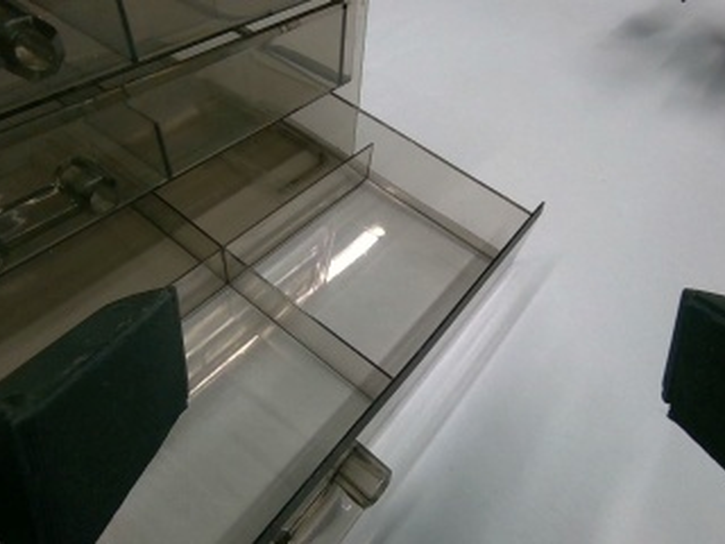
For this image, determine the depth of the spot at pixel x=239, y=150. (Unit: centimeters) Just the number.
20.6
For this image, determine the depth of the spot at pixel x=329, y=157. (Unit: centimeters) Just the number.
20.8
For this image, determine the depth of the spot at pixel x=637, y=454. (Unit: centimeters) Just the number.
14.1
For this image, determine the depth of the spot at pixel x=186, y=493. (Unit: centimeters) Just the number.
12.5
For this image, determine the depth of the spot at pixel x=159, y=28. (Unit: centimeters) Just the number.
11.1
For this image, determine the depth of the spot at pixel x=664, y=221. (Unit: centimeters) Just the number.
21.0
